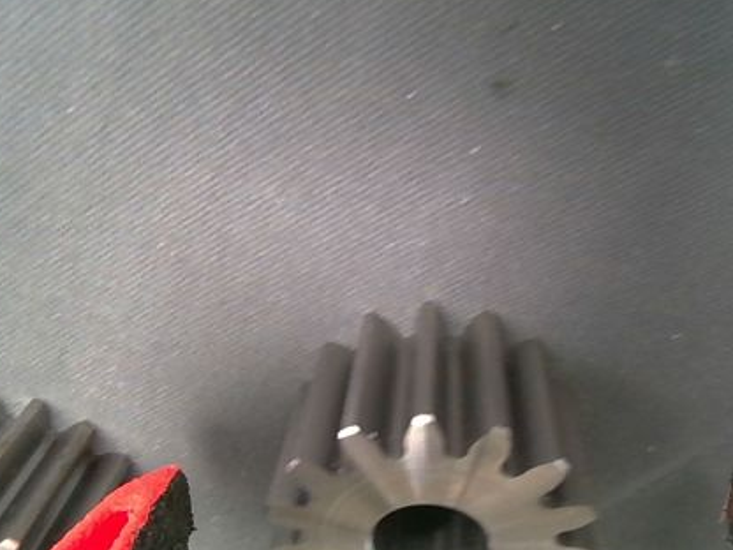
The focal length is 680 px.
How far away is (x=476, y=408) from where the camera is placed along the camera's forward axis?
0.084 m

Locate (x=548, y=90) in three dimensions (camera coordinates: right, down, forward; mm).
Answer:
(22, -22, 83)

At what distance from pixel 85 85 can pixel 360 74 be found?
3.5 cm

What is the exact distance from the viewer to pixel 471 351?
0.310 ft

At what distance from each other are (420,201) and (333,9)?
0.085ft

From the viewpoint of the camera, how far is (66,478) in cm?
11.0

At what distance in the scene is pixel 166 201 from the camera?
0.311ft

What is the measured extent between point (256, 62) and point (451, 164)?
2.7 centimetres

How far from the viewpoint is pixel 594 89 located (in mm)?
82

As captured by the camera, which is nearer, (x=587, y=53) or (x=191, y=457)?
(x=587, y=53)

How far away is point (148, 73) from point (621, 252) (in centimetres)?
6.6

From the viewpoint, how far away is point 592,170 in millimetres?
87

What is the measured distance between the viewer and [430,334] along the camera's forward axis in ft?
0.316

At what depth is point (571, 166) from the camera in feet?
0.285

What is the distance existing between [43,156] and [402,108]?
0.158 ft

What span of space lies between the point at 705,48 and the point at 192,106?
6.3 cm

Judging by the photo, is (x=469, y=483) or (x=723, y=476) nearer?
(x=469, y=483)

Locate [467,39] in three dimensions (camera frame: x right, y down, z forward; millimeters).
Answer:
(12, -27, 81)

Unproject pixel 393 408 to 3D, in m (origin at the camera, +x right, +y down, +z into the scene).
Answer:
(0.004, 0.017, 0.087)

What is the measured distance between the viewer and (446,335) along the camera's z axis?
0.099 m

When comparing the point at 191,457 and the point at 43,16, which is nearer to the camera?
the point at 43,16
